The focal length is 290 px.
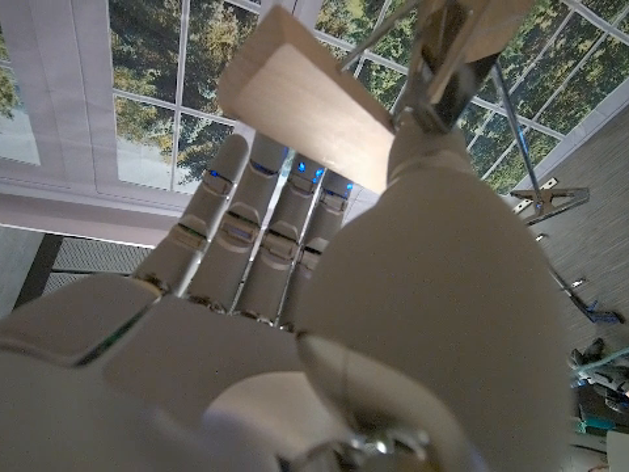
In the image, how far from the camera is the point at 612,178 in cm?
163.1

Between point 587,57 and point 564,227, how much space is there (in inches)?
52.29

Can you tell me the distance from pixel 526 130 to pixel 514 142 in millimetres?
34

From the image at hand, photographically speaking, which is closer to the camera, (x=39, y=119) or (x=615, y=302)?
(x=39, y=119)

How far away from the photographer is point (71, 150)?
22.96 inches

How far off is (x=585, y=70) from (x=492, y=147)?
0.22 meters

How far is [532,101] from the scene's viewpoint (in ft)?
2.60

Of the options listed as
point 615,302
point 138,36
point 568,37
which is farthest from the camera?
point 615,302

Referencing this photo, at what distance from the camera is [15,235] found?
107.7 centimetres

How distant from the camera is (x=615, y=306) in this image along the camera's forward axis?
1580mm

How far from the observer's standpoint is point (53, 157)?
0.58 metres

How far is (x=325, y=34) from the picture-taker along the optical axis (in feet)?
1.83

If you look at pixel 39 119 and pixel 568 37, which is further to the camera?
pixel 568 37

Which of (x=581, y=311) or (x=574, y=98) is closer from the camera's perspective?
(x=574, y=98)

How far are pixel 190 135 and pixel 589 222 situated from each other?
2.02 meters

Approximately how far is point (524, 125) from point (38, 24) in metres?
1.07

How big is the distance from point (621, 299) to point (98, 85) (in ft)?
7.30

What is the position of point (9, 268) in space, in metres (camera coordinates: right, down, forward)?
(-1.235, 0.120, 1.059)

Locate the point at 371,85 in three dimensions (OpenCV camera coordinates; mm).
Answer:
(118, -296, 650)

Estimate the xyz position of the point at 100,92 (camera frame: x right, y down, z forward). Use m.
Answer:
(-0.410, -0.253, 0.526)

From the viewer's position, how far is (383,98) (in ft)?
2.22

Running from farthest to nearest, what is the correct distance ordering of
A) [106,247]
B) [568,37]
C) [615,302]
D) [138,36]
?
[615,302], [106,247], [568,37], [138,36]

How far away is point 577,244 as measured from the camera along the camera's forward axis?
1.72 m
